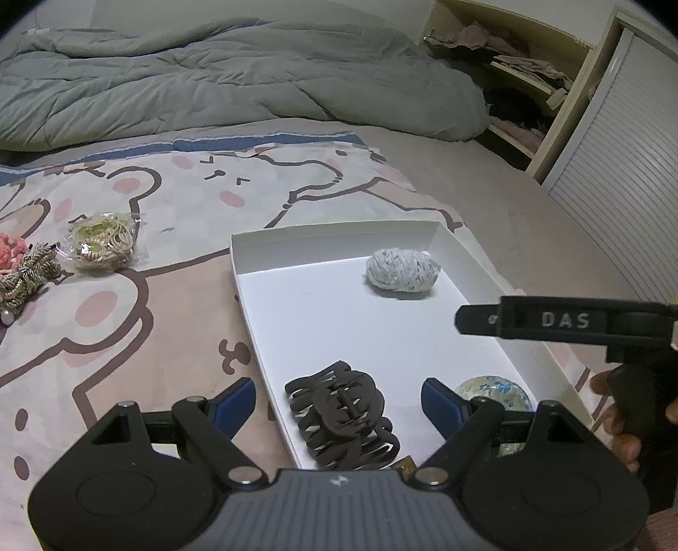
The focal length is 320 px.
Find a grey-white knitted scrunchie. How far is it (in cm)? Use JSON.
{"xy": [401, 269], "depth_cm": 32.1}
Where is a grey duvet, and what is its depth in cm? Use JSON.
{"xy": [212, 85], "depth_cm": 54.2}
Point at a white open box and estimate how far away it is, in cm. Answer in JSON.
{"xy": [339, 237], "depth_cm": 34.4}
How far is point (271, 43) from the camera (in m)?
0.694
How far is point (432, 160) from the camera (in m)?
0.738
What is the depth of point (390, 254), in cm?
32.4
